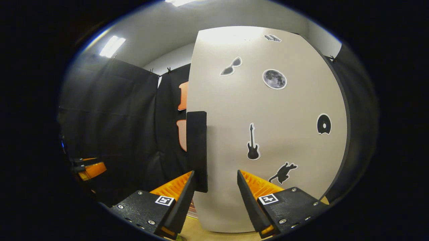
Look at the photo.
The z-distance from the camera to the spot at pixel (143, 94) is 32.8 in.
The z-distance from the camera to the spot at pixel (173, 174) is 36.8 in.
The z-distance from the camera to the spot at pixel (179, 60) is 60.1 in.
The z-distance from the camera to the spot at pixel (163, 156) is 37.0 in.
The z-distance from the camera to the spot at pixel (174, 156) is 36.8 in.
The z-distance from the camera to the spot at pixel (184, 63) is 59.6 in.
